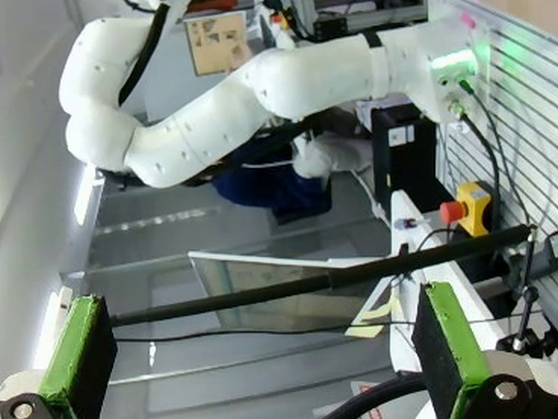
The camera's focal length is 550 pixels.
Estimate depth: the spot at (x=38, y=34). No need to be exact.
175 in.
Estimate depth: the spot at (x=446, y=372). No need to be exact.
4 in.
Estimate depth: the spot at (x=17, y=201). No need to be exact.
138 in.
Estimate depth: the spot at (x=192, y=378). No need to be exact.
133 in.
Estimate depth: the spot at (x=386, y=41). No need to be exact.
36 in.
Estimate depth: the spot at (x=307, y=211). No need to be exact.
128 in.
